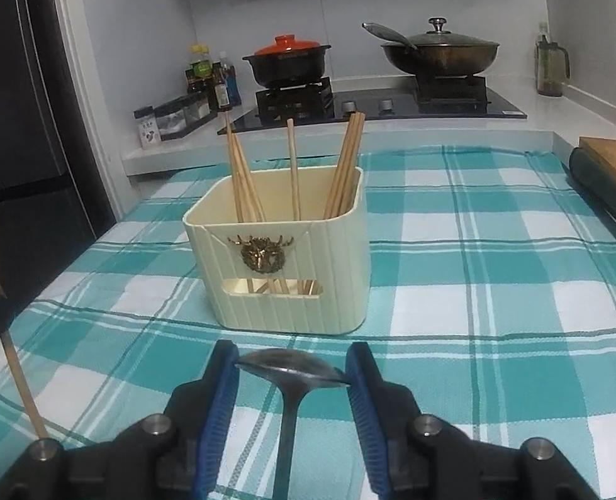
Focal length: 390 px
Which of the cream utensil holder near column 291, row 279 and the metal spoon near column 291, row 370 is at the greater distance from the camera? The cream utensil holder.
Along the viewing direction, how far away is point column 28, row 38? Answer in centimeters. About 69.7 centimeters.
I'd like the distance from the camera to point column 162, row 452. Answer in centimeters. About 6.6 centimeters.
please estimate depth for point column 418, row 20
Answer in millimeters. About 1068 millimeters.
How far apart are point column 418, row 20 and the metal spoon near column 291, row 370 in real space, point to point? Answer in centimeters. About 129.4 centimeters.
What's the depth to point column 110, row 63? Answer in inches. About 32.4 inches.
